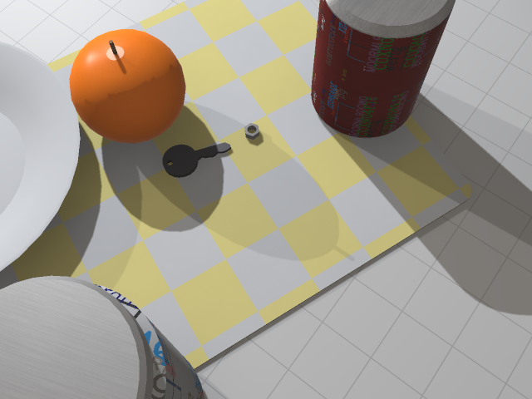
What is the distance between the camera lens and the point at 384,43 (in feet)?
0.96

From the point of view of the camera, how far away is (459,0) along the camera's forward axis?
44.1 centimetres

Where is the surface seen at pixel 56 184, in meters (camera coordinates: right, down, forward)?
(-0.135, -0.010, 0.354)

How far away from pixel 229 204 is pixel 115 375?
19.5 cm

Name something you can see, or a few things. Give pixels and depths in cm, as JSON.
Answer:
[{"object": "key", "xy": [189, 158], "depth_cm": 37.8}]

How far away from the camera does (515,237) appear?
35.6cm

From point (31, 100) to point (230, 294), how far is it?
199mm

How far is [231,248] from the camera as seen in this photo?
35.4cm

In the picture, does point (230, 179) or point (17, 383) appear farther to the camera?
point (230, 179)

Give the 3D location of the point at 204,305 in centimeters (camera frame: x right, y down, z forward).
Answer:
(-3.7, 6.5, 33.9)

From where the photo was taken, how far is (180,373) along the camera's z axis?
0.778 ft

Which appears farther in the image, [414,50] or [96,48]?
[96,48]

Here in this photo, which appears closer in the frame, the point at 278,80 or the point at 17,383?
the point at 17,383

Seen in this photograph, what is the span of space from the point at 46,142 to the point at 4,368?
0.737 ft

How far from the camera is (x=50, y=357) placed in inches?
7.22

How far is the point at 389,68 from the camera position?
0.31 m

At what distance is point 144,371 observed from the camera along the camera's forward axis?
0.598 ft

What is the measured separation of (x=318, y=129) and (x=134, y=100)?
0.13 metres
